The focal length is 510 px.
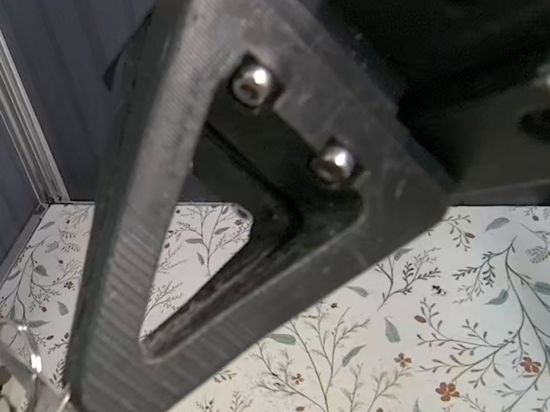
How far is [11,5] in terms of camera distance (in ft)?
2.200

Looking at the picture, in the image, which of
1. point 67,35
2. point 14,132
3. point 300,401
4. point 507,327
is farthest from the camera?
point 14,132

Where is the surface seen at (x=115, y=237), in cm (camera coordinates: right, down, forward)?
(-2.8, 0.5, 8.8)

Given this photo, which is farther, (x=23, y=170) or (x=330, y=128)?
(x=23, y=170)

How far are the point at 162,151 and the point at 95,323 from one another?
31 millimetres

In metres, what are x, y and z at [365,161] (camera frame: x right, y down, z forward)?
(0.015, -0.007, 0.106)

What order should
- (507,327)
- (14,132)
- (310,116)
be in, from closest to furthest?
(310,116) → (507,327) → (14,132)

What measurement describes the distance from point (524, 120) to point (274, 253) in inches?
1.82

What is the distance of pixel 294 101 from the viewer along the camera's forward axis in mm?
99

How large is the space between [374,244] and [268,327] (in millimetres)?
25

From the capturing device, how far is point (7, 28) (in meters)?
0.693

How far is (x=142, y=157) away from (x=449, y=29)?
0.178ft

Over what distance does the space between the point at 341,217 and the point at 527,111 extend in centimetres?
3.2

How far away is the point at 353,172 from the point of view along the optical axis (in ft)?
0.351

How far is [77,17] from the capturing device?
2.207ft

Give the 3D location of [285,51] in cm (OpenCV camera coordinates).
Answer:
(0.0, -2.5, 9.7)

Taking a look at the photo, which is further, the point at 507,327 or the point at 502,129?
the point at 507,327

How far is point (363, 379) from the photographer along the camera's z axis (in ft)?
1.821

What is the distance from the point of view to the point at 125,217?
8.9 centimetres

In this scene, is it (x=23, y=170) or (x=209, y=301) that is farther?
(x=23, y=170)

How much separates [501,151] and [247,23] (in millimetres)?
49

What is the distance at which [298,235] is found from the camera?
0.116m

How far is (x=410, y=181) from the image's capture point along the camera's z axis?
4.35 inches
